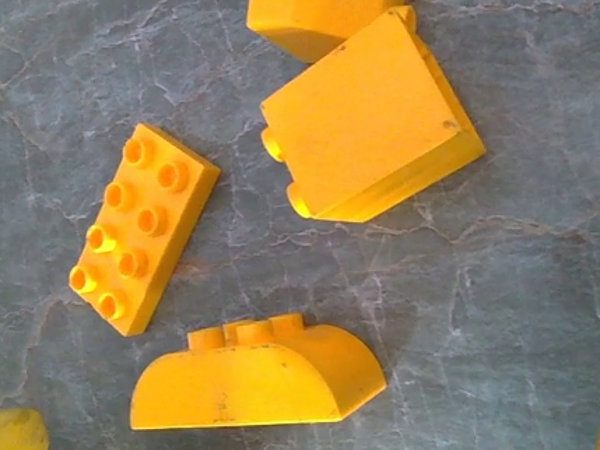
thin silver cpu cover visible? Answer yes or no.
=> no
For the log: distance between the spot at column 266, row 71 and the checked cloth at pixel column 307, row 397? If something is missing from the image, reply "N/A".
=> N/A
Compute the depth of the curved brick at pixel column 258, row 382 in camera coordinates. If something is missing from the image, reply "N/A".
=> about 130 mm
